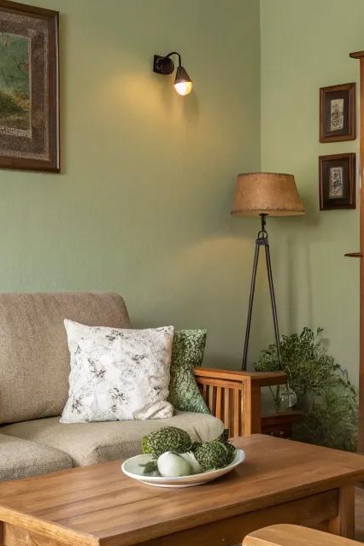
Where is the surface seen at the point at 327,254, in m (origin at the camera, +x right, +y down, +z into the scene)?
(0.76, -0.10, 4.82)

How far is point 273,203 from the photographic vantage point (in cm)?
446

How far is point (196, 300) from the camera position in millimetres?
4790

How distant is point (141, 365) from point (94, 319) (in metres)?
0.42

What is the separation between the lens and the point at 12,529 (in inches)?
88.6

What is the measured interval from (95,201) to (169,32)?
3.21ft

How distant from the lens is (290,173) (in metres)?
4.95

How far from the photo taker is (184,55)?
186 inches

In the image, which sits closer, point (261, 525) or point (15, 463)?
point (261, 525)

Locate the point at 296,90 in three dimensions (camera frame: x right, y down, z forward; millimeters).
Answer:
(609, -973, 4959)

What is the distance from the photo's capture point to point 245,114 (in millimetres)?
5052

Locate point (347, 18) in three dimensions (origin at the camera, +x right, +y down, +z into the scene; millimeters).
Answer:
(836, -1283, 4705)

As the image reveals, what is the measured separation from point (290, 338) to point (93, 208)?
1243mm

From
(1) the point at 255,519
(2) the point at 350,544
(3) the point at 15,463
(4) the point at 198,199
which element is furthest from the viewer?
(4) the point at 198,199

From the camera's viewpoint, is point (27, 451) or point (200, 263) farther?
point (200, 263)

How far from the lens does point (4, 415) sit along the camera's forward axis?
11.7ft

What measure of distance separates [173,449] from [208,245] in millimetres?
2426

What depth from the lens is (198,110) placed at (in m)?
4.79

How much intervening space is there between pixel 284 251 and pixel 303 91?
0.85m

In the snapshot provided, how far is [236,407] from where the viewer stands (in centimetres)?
375

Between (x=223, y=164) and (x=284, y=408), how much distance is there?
4.35 ft

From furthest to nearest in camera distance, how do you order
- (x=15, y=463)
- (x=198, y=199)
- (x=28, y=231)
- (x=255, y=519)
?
(x=198, y=199) → (x=28, y=231) → (x=15, y=463) → (x=255, y=519)

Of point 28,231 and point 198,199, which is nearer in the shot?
point 28,231
